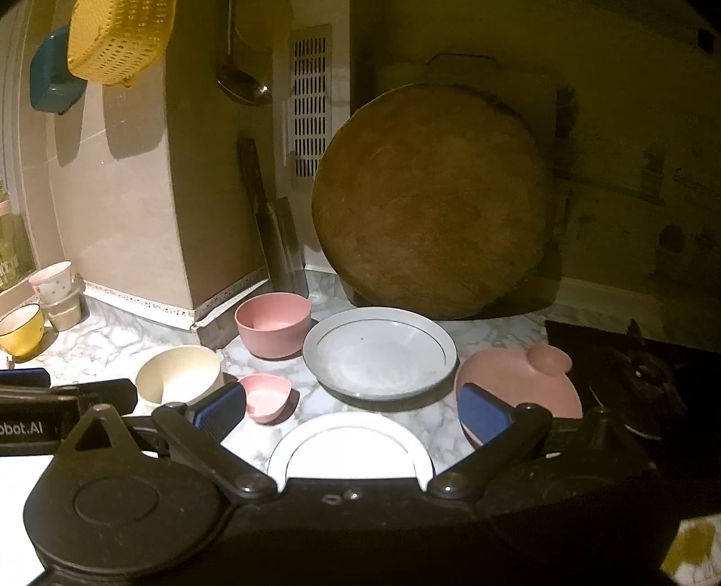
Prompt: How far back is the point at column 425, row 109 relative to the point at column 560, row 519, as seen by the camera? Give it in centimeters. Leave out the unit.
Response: 35.5

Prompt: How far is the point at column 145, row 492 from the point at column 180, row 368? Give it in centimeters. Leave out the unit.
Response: 40.5

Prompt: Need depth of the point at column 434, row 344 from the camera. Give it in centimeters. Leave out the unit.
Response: 47.1

